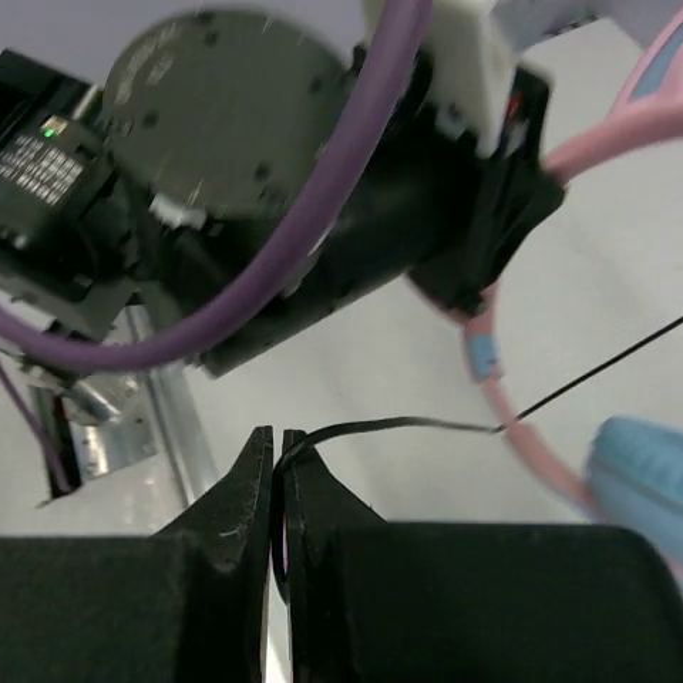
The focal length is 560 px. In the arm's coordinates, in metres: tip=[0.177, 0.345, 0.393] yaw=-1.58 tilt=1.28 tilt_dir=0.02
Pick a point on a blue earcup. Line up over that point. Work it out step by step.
Blue earcup: pixel (665, 498)
Where the gripper would land: (320, 556)
Error right in the picture ≈ 0.152 m
Error up in the picture ≈ -0.005 m (measured in the arm's xy plane; from this camera angle, the point appears above the landing spot)
Picture right, in the arm's axes = (cos(yaw), sin(yaw)) = (cos(-1.58), sin(-1.58)) = (-0.009, -1.000)
Picture up, in the arm's axes = (-sin(yaw), cos(yaw)) = (1.000, -0.009)
Move = error right * picture right + error up * picture up = 0.152 * (-0.009, -1.000) + (-0.005) * (1.000, -0.009) = (-0.006, -0.152) m
New position = tip + move = (0.177, 0.345) + (-0.006, -0.152) = (0.171, 0.193) m
Length of the move = sqrt((-0.006)^2 + (-0.152)^2) = 0.152 m
Lined up before the move (within 0.02 m)? 0.152 >= 0.02, so no
